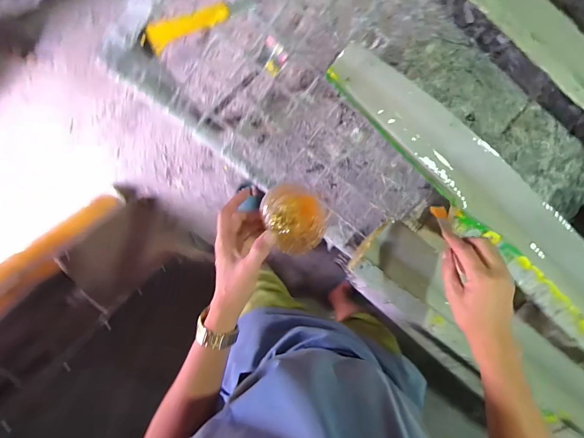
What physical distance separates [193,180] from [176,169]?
0.078 meters

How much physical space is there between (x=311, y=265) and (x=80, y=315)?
2.841ft

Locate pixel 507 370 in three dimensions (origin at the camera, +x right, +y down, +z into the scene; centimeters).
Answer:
(24.6, 17.3, 39.2)

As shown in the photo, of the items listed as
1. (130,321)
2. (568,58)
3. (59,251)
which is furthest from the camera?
(59,251)

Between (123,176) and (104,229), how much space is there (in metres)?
0.318

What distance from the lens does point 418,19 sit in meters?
0.560

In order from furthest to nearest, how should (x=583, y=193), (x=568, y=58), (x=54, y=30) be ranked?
(x=54, y=30) > (x=583, y=193) > (x=568, y=58)

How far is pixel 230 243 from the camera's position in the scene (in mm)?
440

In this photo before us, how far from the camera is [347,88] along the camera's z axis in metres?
0.527

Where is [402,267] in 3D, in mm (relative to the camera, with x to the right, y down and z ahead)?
(187, 82, 578)

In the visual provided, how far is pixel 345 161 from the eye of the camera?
60.5cm

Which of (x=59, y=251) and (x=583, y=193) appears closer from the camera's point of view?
(x=583, y=193)

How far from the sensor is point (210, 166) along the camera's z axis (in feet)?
4.645

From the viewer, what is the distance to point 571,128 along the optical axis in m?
0.592

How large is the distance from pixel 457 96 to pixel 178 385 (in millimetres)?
617

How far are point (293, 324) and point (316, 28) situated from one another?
0.518 m

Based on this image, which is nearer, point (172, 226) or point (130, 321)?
point (130, 321)

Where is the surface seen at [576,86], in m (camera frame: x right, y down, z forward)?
(0.430, -0.200, 0.518)

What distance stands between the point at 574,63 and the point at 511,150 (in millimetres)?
154

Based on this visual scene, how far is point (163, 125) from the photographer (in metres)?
1.398

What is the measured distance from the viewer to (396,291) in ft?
1.895

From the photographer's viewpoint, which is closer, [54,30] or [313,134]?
[313,134]

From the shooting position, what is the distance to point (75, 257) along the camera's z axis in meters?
1.071
